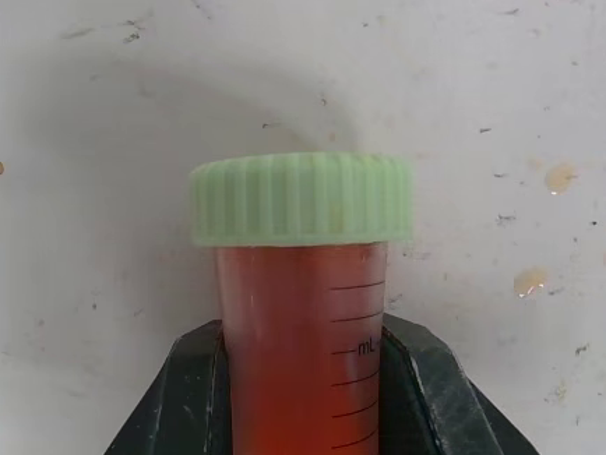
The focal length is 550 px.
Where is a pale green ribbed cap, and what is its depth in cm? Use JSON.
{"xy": [306, 197], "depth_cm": 7.2}
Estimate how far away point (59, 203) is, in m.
0.10
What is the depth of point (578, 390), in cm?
10.3
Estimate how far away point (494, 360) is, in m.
0.10
